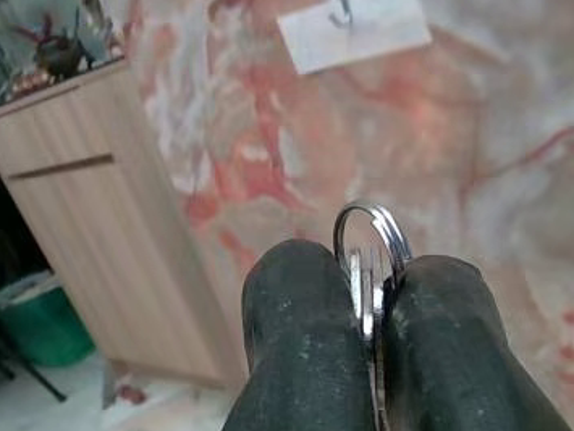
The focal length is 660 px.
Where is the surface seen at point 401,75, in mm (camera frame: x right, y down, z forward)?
(63, -75, 353)

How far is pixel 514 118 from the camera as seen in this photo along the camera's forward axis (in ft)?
1.06

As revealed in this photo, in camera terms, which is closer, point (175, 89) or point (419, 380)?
point (419, 380)

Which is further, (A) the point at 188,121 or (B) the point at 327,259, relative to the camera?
(A) the point at 188,121

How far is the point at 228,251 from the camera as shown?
0.50m

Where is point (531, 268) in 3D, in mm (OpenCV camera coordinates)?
(135, 30, 348)

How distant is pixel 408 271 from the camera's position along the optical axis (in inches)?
3.67

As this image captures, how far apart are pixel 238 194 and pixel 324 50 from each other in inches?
5.31

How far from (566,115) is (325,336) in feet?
0.90

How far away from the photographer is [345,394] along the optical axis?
6.4 centimetres

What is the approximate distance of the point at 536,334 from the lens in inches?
14.25

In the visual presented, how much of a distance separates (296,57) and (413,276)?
1.042ft

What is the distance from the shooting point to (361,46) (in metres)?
0.36

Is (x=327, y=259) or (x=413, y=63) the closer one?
(x=327, y=259)

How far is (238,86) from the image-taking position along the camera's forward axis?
0.43 meters

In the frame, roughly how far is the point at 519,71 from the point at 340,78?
4.15 inches

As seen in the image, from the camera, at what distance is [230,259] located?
1.660 ft
